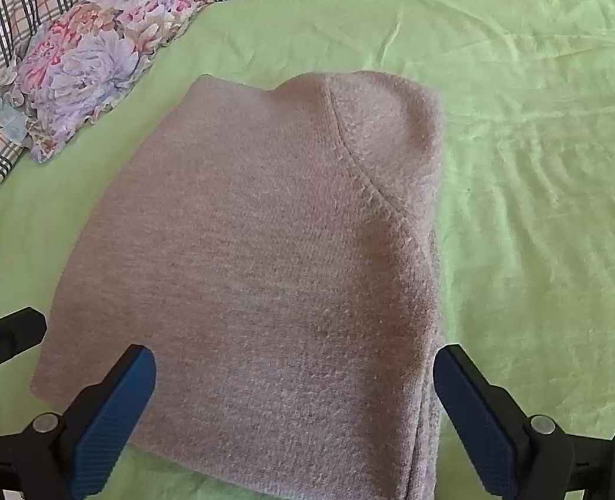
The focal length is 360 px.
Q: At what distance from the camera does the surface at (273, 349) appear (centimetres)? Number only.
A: 15.3
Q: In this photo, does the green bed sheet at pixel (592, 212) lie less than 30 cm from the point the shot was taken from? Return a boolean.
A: True
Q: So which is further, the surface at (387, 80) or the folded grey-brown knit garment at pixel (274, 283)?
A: surface at (387, 80)
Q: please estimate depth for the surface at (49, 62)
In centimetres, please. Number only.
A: 44.1
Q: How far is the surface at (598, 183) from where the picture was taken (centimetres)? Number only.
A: 19.4
